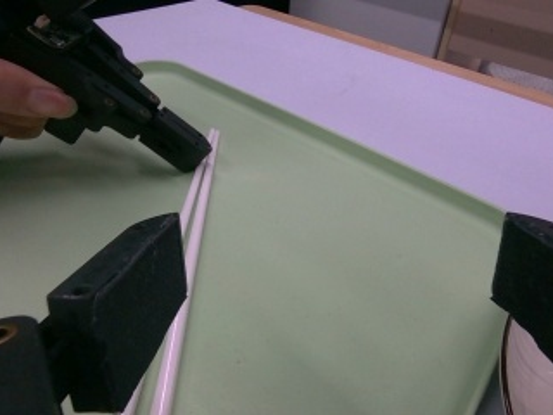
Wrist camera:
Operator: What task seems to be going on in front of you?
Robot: A black hand-held gripper seems to be handling a pair of thin sticks on a tray.
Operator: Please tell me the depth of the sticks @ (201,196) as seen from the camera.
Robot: 9.6 inches.
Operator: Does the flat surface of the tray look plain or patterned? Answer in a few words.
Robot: Plain, with no pattern
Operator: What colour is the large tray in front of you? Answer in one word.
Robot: Green
